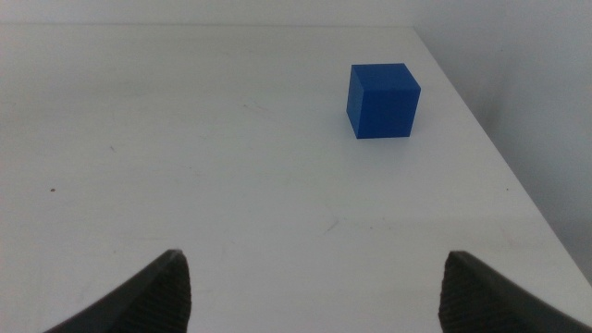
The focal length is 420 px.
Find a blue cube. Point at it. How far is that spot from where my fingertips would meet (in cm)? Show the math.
Where the fingertips would meet: at (315, 281), depth ≈ 11.9 cm
Blue cube: at (384, 100), depth ≈ 35.9 cm
Ahead = object depth - fingertip depth = 35.9 - 11.9 = 24.0 cm
Right of the fingertips ≈ 7.4 cm
Down from the fingertips ≈ -9.1 cm
Distance = √(ahead² + right² + down²) = √(24.0² + 7.4² + (-9.1)²) = 26.7 cm
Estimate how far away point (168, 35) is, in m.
0.570
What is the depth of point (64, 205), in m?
0.311
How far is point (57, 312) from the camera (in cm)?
24.3
